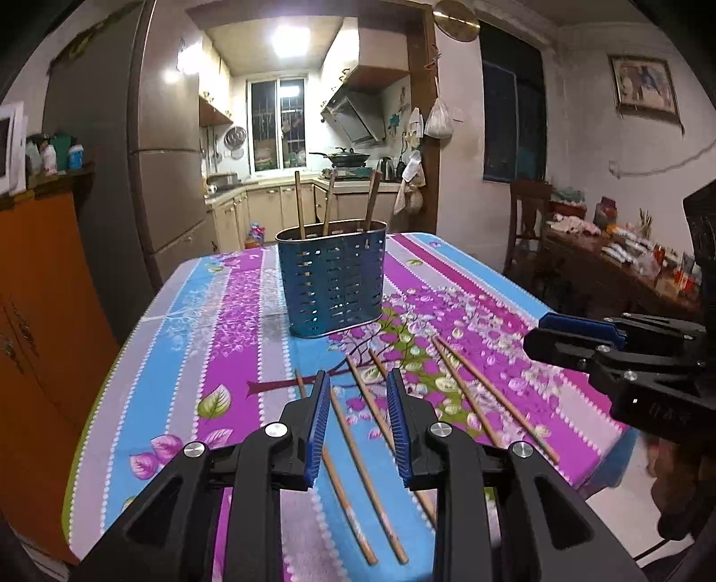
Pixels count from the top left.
estimated 3D distance, the brown chopstick at column 424, row 500 to the blue perforated utensil holder at column 331, row 276 ... 27.5 centimetres.
viewer distance to the brown chopstick at column 424, row 500 ... 17.9 centimetres.
width across the blue perforated utensil holder at column 331, row 276 ... 13.8 centimetres.
the blue perforated utensil holder at column 331, row 276 z distance from camera ... 35.1 centimetres.
